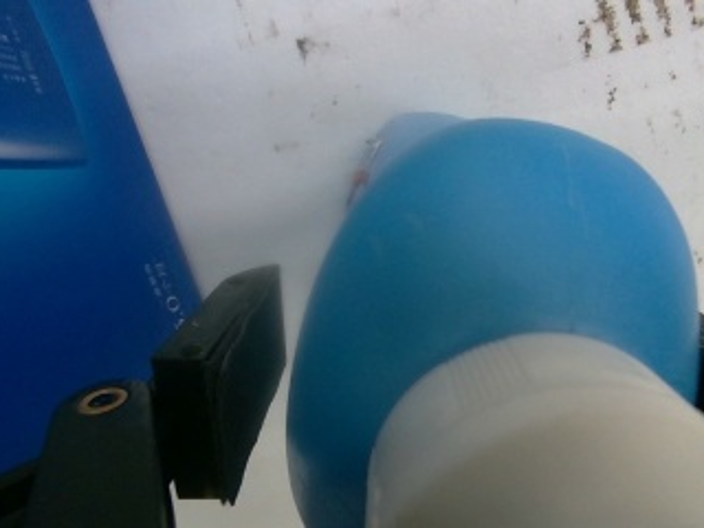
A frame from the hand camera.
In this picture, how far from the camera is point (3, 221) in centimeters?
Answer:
12.5
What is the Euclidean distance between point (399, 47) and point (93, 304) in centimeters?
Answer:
15.0
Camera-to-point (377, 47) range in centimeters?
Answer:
19.8
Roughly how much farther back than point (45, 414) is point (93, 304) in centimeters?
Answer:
2.8
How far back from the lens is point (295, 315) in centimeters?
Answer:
23.0
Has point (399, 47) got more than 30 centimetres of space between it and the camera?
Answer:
no
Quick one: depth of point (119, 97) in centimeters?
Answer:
20.1
